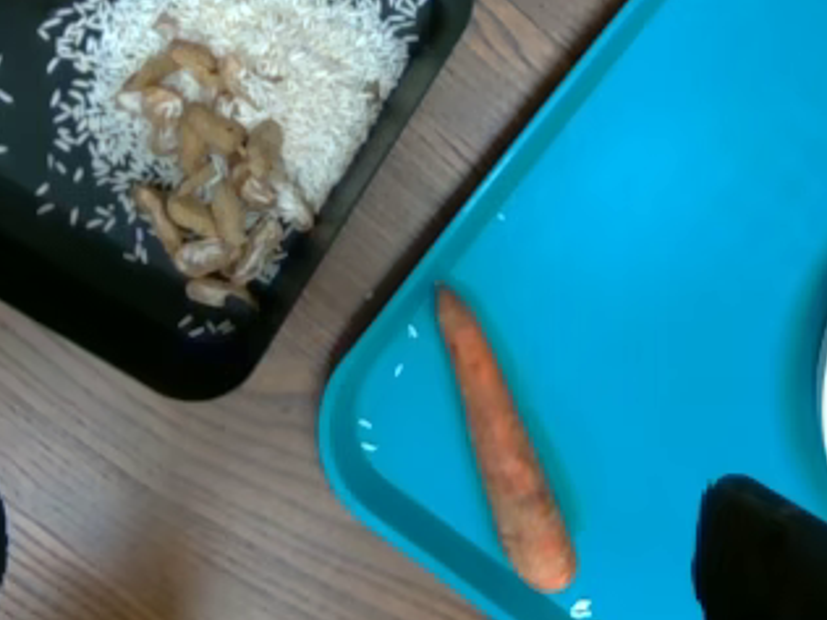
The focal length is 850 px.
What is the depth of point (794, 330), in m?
0.34
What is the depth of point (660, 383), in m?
0.34
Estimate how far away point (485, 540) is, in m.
0.35
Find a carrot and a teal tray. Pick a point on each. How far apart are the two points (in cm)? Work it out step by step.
Carrot: at (535, 534), depth ≈ 32.0 cm
Teal tray: at (812, 74), depth ≈ 32.7 cm
Difference in the image plane ≈ 20.6 cm
Depth difference = 32.7 - 32.0 = 0.7 cm
Straight-line distance = √(difference in the image plane² + depth difference²) = √(20.6² + 0.7²) = 20.6 cm
